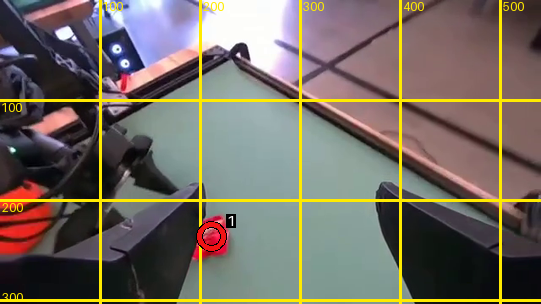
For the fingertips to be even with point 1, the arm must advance 25 cm.
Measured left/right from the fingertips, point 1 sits 10 cm left.
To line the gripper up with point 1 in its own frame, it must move 21 cm down.
